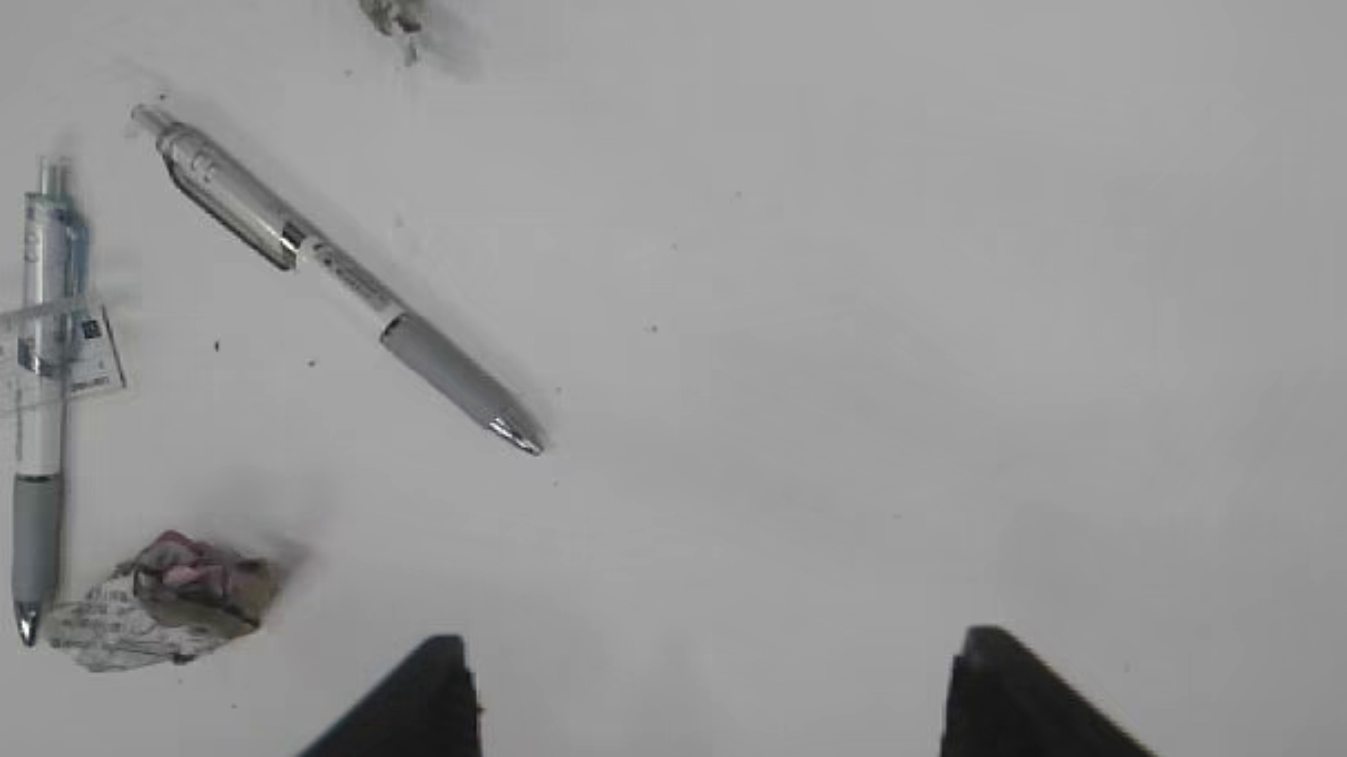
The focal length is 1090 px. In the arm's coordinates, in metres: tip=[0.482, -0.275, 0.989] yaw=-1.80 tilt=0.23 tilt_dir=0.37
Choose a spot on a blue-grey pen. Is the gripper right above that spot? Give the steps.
Blue-grey pen: pixel (205, 170)
Where the gripper would land: (781, 360)
Gap right in the picture ≈ -0.164 m
Gap up in the picture ≈ 0.052 m
Picture right, in the arm's axes = (cos(yaw), sin(yaw)) = (cos(-1.80), sin(-1.80)) = (-0.227, -0.974)
Picture up, in the arm's axes = (-sin(yaw), cos(yaw)) = (0.974, -0.227)
Move = gap right × picture right + gap up × picture up = -0.164 × (-0.227, -0.974) + 0.052 × (0.974, -0.227) = (0.088, 0.148) m
New position = tip + move = (0.482, -0.275) + (0.088, 0.148) = (0.570, -0.127) m
Distance to move = √(0.088² + 0.148²) = 0.172 m
Lined up (within 0.02 m)? 0.172 ≥ 0.02, so no
